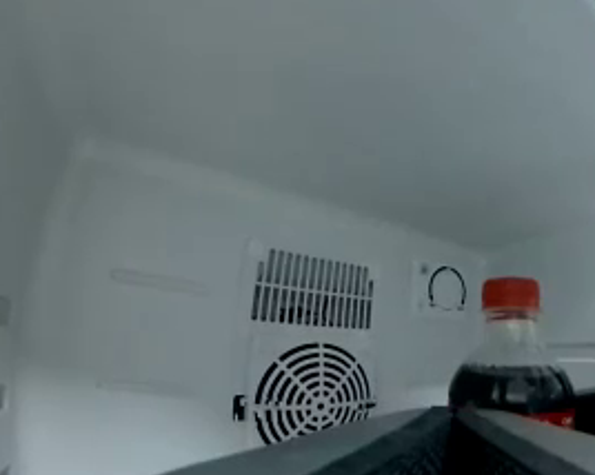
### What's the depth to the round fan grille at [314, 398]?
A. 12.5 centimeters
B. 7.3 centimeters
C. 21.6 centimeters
C

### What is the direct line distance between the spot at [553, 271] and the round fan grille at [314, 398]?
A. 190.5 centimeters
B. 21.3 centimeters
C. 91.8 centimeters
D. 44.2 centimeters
B

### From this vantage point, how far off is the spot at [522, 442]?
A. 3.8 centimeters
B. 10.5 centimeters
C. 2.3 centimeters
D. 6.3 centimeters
D

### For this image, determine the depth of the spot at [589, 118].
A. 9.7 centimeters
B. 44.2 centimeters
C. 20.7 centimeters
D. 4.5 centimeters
A

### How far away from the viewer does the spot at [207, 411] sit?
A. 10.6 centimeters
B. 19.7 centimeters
B

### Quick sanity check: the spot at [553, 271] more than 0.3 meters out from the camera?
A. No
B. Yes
A

